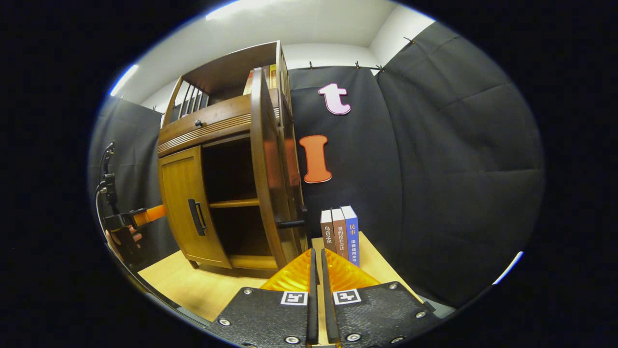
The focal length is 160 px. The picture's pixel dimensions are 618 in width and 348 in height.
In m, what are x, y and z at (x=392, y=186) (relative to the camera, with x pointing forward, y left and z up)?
(0.977, -0.577, -0.072)

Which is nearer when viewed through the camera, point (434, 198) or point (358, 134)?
point (434, 198)

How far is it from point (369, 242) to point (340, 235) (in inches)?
14.34

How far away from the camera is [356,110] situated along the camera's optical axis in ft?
3.222

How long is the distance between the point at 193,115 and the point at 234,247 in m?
0.745

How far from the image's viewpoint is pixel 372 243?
1.002m

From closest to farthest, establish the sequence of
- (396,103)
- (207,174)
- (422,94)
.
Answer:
(207,174) → (422,94) → (396,103)

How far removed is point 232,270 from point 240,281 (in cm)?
11.1

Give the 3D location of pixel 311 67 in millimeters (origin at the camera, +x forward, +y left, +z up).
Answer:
(975, -12, 1038)

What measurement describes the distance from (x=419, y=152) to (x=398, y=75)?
68.9 cm

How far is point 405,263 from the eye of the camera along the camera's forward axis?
87.2 centimetres

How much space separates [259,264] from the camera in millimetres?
540

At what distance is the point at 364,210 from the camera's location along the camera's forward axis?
39.62 inches

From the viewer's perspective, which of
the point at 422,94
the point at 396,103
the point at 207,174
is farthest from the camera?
the point at 396,103

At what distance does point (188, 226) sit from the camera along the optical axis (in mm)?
461

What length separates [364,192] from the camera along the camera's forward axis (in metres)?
1.003

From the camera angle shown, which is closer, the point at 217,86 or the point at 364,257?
the point at 364,257

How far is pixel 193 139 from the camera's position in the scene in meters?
0.437

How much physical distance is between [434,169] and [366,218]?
23.62 inches

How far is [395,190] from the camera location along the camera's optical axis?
97.3 centimetres

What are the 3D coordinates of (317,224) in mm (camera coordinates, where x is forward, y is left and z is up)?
(1035, -50, -367)

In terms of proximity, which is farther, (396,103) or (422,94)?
(396,103)

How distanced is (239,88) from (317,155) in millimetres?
796
